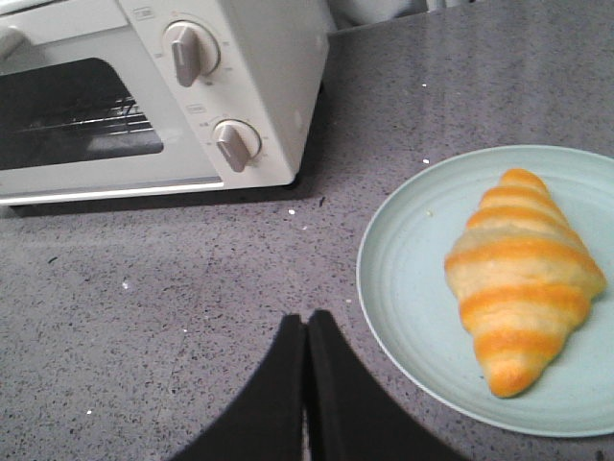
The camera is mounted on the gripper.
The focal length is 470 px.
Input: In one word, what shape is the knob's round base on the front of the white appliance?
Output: Circular
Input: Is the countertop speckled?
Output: Yes, the countertop is covered in small light specks.
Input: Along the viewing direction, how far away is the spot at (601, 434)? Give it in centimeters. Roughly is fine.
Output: about 22 centimetres
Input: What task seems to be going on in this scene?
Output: The gripper seems to be handling food near a toaster oven, perhaps to pick up the pastry.
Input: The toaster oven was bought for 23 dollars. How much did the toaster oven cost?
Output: The toaster oven cost 23 dollars.
